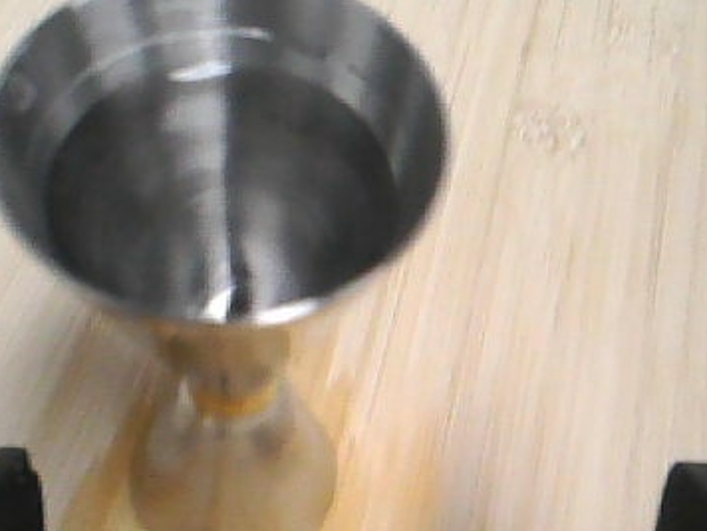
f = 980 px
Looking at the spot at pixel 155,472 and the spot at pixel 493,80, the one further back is the spot at pixel 493,80.
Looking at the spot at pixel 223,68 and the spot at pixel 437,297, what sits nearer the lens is the spot at pixel 223,68.
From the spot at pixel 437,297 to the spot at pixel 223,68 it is 110 millimeters.
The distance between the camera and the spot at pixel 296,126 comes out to 130 millimeters.
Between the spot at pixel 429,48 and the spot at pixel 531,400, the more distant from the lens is the spot at pixel 429,48.
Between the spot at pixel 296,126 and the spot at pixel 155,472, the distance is 98 millimeters.
